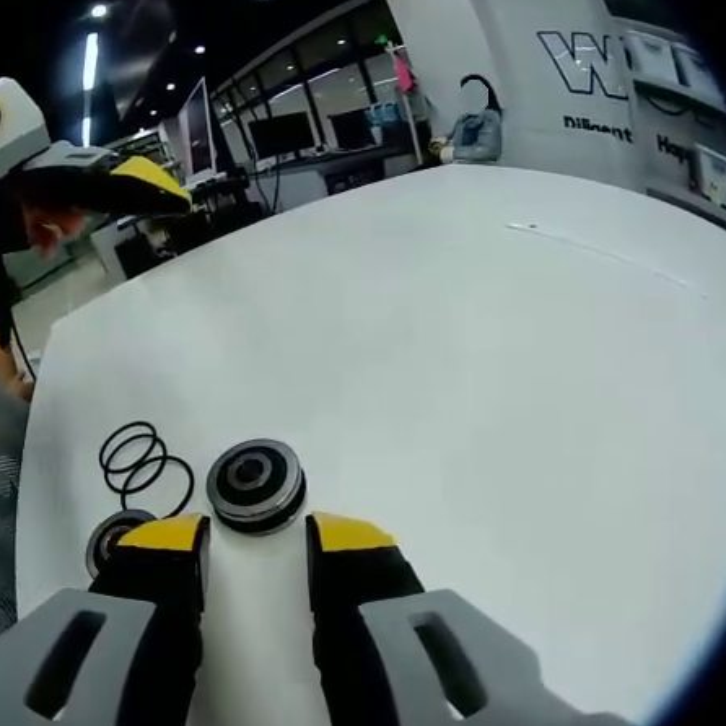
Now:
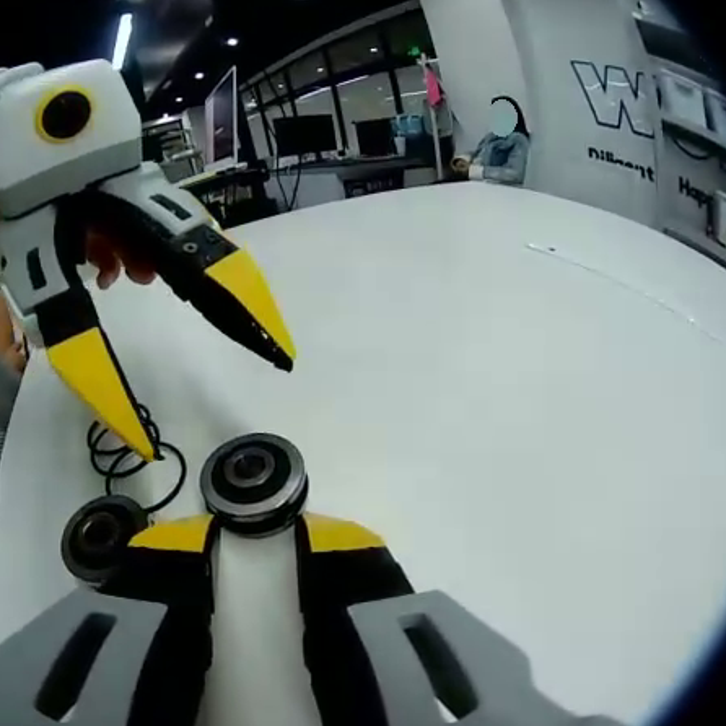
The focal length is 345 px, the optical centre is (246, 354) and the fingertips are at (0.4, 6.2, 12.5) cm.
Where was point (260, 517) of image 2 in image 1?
[261, 517]
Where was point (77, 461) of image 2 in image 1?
[91, 481]
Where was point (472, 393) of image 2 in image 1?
[459, 379]
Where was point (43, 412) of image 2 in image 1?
[54, 437]
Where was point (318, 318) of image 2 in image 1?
[305, 320]
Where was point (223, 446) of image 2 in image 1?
[225, 454]
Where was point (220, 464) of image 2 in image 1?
[223, 471]
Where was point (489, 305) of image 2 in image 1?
[471, 290]
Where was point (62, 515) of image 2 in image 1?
[83, 532]
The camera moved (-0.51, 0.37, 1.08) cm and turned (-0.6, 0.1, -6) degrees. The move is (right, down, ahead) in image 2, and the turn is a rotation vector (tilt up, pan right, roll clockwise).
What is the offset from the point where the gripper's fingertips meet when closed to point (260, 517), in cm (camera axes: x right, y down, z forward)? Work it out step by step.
Same point in image 1: (261, 517)
Lens distortion: too large to triangulate
Estimated depth ≈ 11.2 cm
Right of the camera ≈ 0.5 cm
Down from the camera ≈ 5.8 cm
Offset = (right, down, depth) − fingertips = (0.5, 5.8, 11.2) − (0.4, 6.2, 12.5) = (0.1, -0.4, -1.3) cm
Would closing now pinch that exact spot? yes
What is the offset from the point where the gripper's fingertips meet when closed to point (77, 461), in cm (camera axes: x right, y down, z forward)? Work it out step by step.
Same point in image 1: (91, 481)
Lens distortion: too large to triangulate
Estimated depth ≈ 17.5 cm
Right of the camera ≈ -9.7 cm
Down from the camera ≈ 6.2 cm
Offset = (right, down, depth) − fingertips = (-9.7, 6.2, 17.5) − (0.4, 6.2, 12.5) = (-10.1, 0.0, 5.0) cm
Would closing now pinch that exact spot? no
